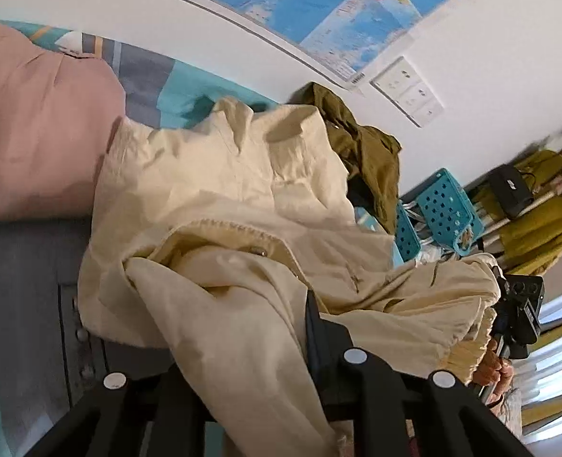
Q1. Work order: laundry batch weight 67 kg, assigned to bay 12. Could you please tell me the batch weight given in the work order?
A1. 67 kg

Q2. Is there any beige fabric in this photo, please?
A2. Yes, there is.

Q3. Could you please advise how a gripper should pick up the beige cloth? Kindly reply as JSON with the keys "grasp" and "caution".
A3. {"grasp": "Pinch a raised fold and lift slowly", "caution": "Keep loose fabric from snagging on the gripper or nearby items"}

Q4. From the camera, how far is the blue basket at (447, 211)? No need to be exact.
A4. The camera is 912mm from the blue basket at (447, 211).

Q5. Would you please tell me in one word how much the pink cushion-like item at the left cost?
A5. Unknown

